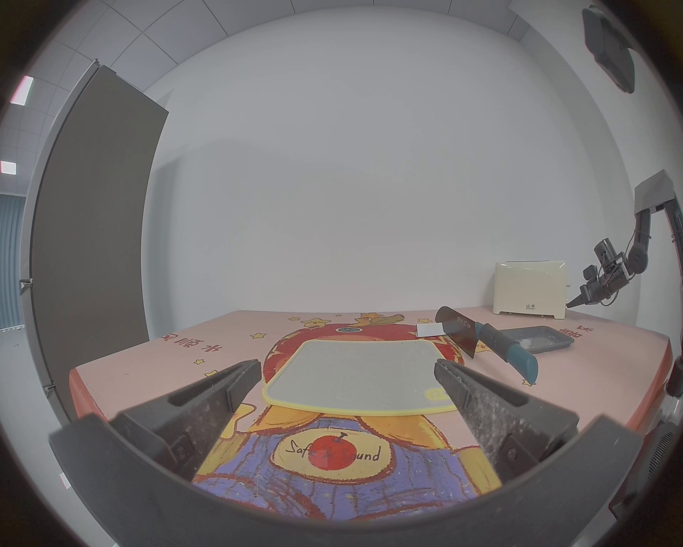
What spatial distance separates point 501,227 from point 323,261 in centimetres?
68.4

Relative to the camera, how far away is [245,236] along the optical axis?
2.071 ft

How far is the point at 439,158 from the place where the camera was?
574 mm

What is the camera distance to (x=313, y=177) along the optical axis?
607mm

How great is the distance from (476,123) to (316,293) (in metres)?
0.966

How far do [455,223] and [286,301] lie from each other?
25.90 inches

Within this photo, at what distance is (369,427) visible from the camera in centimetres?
14.9

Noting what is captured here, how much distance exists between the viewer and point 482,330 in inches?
8.90

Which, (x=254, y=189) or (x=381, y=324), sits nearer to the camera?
(x=381, y=324)

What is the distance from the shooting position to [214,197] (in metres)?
0.635

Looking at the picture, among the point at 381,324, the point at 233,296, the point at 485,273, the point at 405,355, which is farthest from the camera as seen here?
the point at 233,296

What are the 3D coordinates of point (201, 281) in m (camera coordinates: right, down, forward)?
(-0.610, 0.029, 0.649)

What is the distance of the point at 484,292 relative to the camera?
583 mm

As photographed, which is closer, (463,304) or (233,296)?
(463,304)

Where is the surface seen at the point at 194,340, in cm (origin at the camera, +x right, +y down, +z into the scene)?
(-34.9, 15.0, 33.4)

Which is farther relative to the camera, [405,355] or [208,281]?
[208,281]

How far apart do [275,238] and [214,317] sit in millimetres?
426

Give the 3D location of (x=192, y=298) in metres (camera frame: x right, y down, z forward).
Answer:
(-0.670, 0.103, 0.655)

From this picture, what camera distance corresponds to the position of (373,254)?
0.607 metres

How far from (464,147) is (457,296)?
1.882 feet

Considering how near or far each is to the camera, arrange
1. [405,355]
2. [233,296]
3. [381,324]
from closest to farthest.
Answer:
[405,355]
[381,324]
[233,296]

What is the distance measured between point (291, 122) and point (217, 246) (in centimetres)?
58.8

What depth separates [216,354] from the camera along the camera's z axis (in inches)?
11.25
